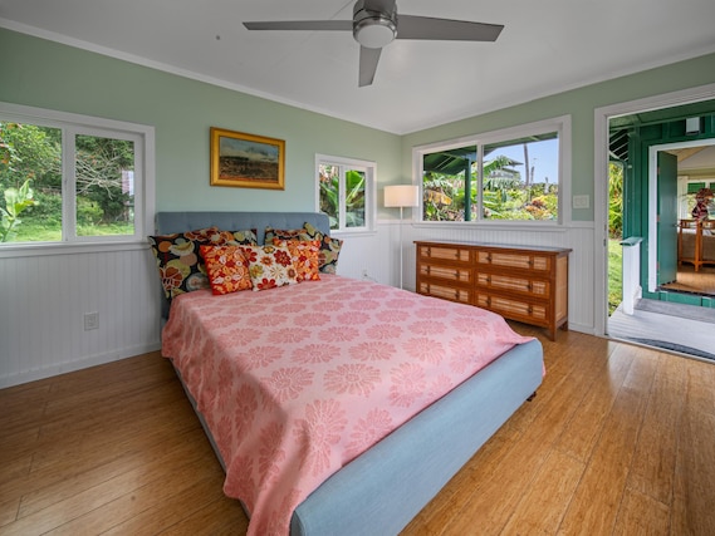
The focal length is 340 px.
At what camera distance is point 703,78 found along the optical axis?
2667mm

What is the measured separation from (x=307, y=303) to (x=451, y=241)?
9.07ft

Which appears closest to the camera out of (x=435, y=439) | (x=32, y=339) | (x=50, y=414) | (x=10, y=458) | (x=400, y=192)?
(x=435, y=439)

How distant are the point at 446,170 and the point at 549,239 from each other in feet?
5.91

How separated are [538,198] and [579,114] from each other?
0.89m

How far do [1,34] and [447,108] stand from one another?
3884mm

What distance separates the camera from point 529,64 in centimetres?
292

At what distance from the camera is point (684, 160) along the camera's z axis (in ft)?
16.5

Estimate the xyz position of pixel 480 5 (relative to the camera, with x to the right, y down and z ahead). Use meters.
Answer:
(0.77, -1.63, 2.10)

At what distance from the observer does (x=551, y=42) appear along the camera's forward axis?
8.36ft

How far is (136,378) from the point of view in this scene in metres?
2.49

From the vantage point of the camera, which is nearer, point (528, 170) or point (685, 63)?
point (685, 63)

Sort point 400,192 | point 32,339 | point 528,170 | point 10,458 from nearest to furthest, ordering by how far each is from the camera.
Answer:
point 10,458, point 32,339, point 528,170, point 400,192

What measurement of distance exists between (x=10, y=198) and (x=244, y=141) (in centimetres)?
181

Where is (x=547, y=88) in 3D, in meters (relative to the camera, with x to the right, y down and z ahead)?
(1.93, -1.83, 3.43)

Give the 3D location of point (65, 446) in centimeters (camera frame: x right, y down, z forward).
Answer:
(-149, 92, 175)

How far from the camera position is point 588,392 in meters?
2.26

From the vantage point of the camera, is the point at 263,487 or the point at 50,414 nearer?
the point at 263,487

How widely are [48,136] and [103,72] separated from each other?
2.09ft

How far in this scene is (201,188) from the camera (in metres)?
3.16

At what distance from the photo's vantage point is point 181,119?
9.88 feet

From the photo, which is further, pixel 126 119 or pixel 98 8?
pixel 126 119

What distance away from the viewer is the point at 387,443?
1.16m
